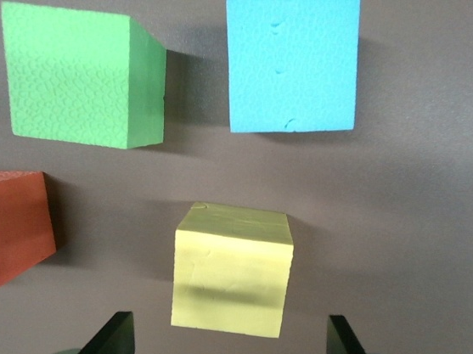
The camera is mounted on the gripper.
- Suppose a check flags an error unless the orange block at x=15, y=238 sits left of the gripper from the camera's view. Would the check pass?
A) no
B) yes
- B
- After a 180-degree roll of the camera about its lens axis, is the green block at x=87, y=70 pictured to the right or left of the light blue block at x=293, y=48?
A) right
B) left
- A
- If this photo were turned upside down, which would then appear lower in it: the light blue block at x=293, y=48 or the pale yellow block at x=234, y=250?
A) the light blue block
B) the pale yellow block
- A
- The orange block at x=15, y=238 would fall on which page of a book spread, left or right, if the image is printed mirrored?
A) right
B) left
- A
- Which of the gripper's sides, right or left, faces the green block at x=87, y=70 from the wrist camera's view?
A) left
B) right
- A
